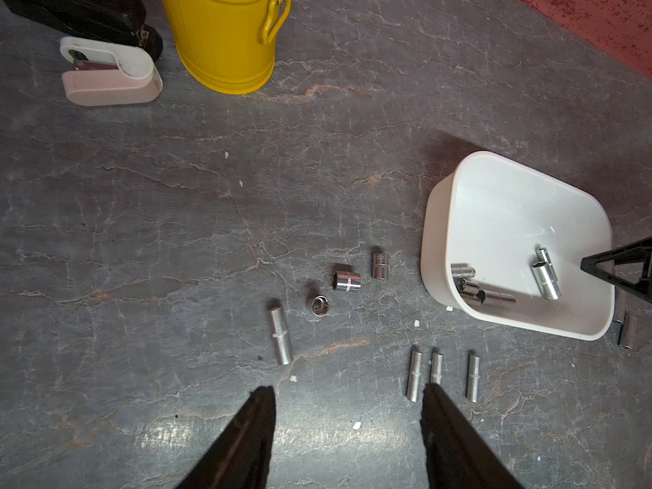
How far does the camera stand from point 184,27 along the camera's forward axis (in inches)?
8.66

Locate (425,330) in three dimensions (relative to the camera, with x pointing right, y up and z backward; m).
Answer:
(0.115, -0.092, -0.307)

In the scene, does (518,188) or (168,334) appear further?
(518,188)

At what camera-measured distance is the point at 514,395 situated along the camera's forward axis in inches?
12.89

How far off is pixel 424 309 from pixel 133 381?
28.0 cm

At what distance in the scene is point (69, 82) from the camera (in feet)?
0.754

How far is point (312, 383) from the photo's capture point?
0.270 metres

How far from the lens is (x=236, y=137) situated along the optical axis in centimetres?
28.0

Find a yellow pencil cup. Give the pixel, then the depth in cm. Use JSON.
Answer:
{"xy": [226, 43], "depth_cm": 22.4}

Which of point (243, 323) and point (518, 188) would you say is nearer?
point (243, 323)

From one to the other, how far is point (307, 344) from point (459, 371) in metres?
0.185

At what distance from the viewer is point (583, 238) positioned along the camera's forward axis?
0.333 meters

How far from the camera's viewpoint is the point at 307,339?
0.273m

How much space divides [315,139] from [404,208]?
0.412 ft

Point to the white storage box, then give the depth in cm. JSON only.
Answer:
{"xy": [509, 212], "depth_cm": 35.4}

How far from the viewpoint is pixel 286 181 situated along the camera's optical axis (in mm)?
287

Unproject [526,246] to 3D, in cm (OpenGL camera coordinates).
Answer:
(27.8, -0.3, -35.7)

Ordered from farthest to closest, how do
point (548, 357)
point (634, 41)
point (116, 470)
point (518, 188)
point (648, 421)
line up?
point (634, 41) → point (648, 421) → point (548, 357) → point (518, 188) → point (116, 470)

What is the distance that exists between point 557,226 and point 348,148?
0.310 metres
